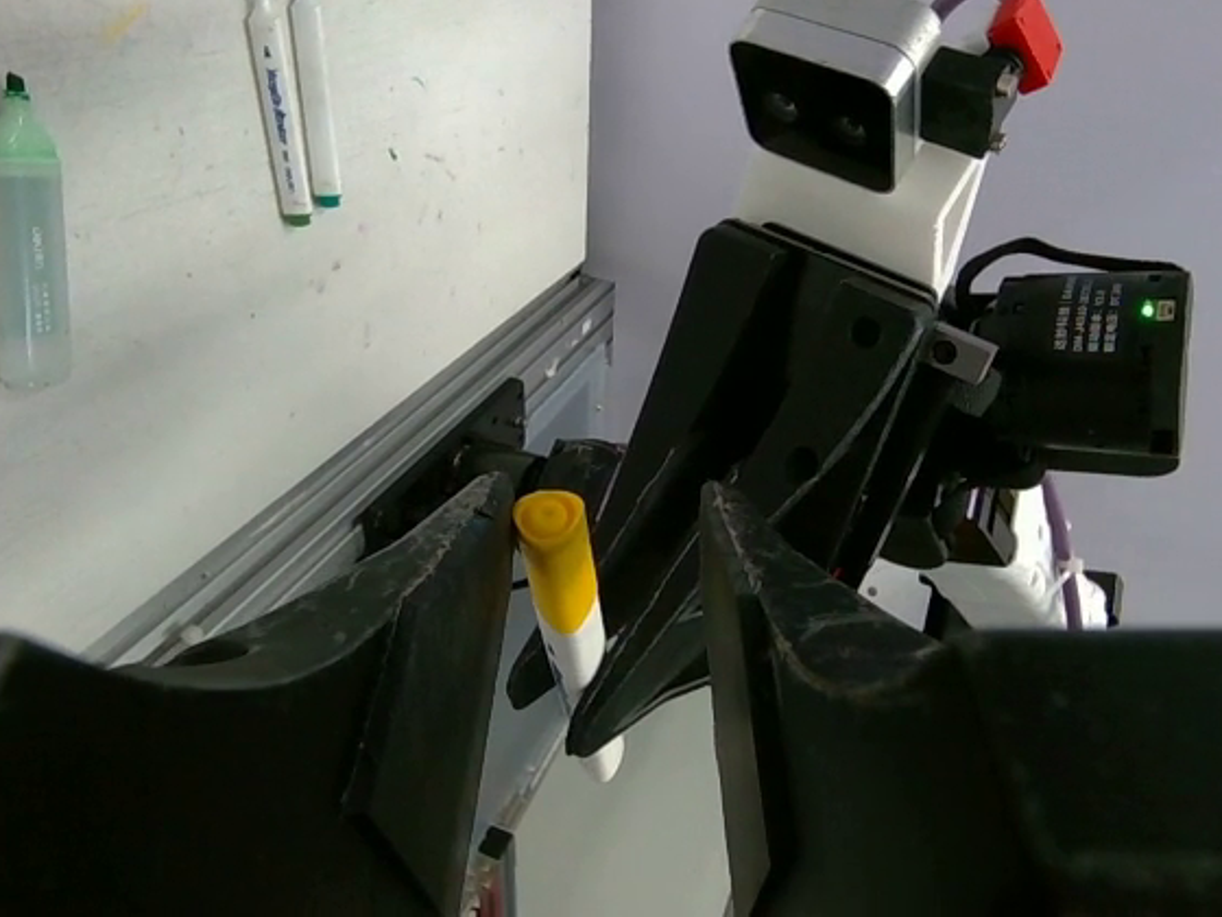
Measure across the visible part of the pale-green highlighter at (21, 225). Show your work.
Actual span ≈ 10.2 cm
Endpoints: (10, 73), (33, 386)
Apparent span = √((33 - 10)² + (386 - 73)²) = 314 px
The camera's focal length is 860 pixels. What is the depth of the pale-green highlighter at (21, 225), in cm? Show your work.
Depth = focal length · actual span / apparent span = 860 · 10.2 / 314 = 27.9 cm
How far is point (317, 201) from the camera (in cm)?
42.5
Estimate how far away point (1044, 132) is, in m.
0.64
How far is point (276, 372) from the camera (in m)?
0.42
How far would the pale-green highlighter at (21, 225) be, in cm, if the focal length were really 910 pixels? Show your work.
Depth = focal length · actual span / apparent span = 910 · 10.2 / 314 = 29.6 cm
